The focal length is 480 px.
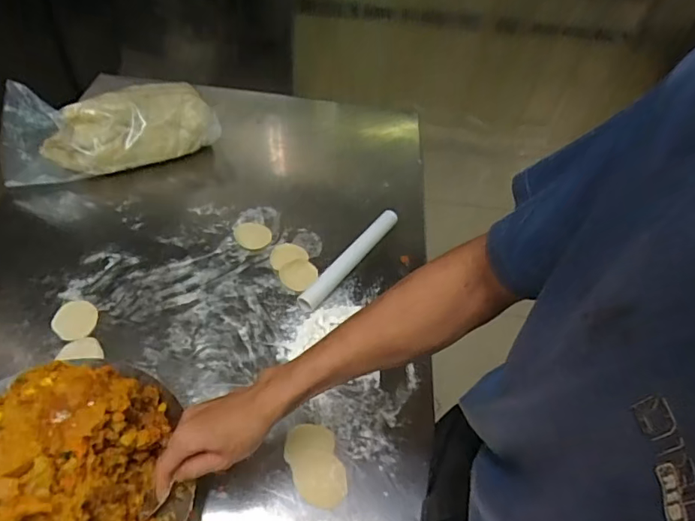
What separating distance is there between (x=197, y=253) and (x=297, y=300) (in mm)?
221

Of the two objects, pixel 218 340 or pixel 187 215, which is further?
pixel 187 215

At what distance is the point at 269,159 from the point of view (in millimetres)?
1191

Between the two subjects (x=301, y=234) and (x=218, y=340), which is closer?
(x=218, y=340)

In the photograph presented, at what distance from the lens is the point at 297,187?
1245 mm

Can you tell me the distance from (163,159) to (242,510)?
75.0 centimetres

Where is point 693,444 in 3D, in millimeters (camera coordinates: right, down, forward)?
(147, 78, 204)

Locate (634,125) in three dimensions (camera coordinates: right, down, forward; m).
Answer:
(0.180, -0.084, 0.301)

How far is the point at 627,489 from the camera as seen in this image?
23.8 centimetres

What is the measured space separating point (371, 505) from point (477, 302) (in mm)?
338

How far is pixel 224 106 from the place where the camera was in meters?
1.151

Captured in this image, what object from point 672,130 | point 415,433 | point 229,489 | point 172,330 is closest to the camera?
point 672,130

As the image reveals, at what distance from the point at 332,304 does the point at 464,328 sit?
36.1cm

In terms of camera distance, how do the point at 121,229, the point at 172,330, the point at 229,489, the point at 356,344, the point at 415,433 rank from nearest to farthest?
the point at 356,344 → the point at 229,489 → the point at 415,433 → the point at 172,330 → the point at 121,229

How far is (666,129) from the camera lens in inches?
10.75

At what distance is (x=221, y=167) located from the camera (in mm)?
1121

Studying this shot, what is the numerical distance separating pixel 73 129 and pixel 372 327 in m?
0.828

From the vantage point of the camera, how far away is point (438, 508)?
0.478m

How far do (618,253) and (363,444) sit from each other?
1.597 ft

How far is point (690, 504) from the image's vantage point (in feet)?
0.658

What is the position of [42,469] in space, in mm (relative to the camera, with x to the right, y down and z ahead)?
(-305, 209, 480)

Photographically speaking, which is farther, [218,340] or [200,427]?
[218,340]

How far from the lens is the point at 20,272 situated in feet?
2.635
